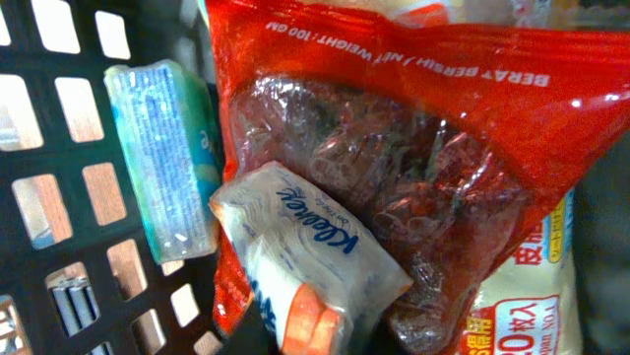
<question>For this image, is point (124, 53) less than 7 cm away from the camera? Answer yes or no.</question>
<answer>no</answer>
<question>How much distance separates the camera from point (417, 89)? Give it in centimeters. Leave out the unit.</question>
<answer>7</answer>
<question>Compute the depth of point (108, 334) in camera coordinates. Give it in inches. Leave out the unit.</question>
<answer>5</answer>
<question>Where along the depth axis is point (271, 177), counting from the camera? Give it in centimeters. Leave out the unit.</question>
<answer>8</answer>
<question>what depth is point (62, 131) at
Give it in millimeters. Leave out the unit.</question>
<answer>121</answer>
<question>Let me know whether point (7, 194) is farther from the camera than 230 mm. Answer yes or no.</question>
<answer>no</answer>
